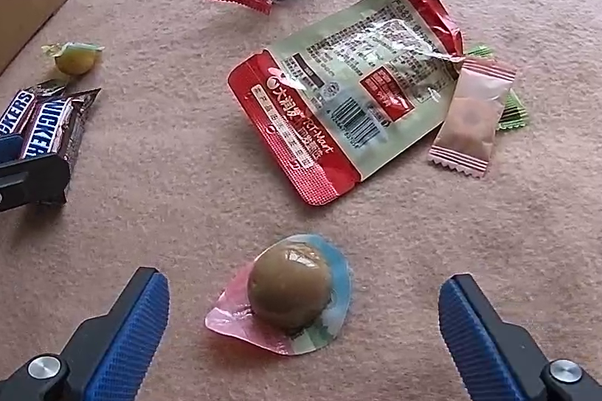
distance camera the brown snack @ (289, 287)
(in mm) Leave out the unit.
134
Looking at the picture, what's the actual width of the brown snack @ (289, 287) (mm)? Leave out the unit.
26
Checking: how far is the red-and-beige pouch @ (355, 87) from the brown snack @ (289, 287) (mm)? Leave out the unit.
82
